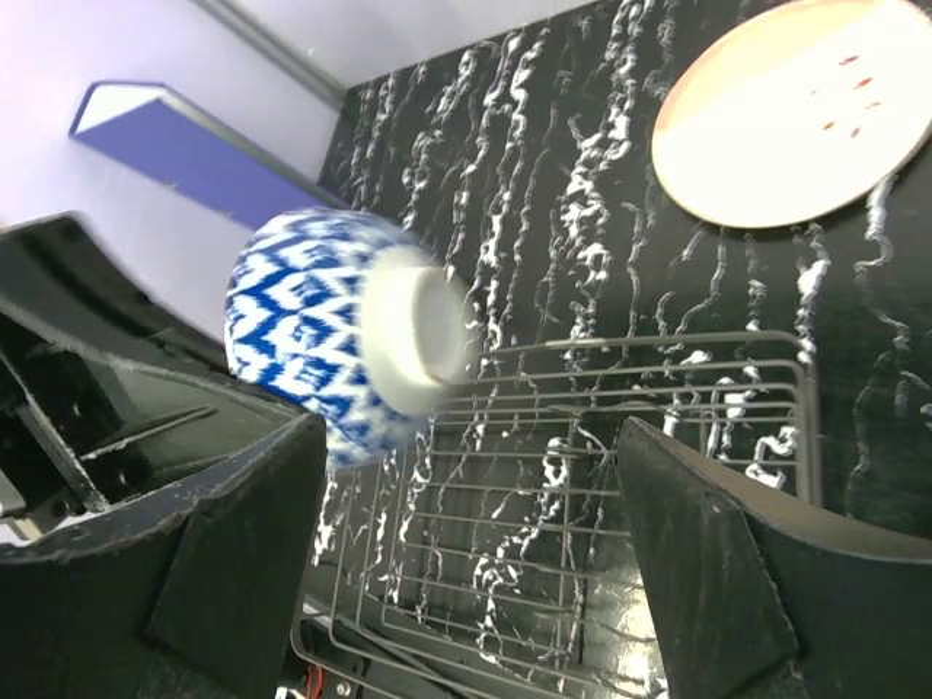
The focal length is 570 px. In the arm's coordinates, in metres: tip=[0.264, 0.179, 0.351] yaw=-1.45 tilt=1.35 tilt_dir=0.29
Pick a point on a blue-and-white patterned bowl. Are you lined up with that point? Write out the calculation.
Blue-and-white patterned bowl: at (342, 335)
Going straight down, the gripper lands at: (769, 540)
Error right in the image: about -0.054 m
Error up in the image: about 0.044 m
Image right, in the arm's axes = (cos(yaw), sin(yaw)) = (cos(-1.45), sin(-1.45)) = (0.121, -0.993)
Image up, in the arm's axes = (-sin(yaw), cos(yaw)) = (0.993, 0.121)
Move = error right * image right + error up * image up = -0.054 * (0.121, -0.993) + 0.044 * (0.993, 0.121) = (0.037, 0.059) m
New position = tip + move = (0.264, 0.179) + (0.037, 0.059) = (0.301, 0.238) m
Length of the move = sqrt(0.037^2 + 0.059^2) = 0.070 m
Lined up (within 0.02 m)? 0.070 >= 0.02, so no
